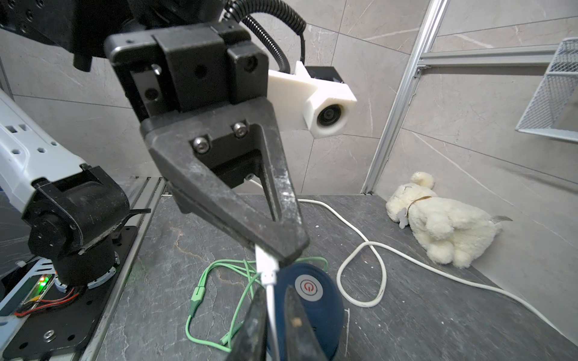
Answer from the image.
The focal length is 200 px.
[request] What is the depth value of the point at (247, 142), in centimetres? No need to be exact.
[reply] 11 cm
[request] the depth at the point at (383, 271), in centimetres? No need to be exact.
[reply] 40 cm
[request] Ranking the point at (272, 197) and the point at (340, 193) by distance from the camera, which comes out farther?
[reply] The point at (340, 193)
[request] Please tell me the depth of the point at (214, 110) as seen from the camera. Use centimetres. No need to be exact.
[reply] 11 cm
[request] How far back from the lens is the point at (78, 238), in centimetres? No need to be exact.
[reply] 22 cm
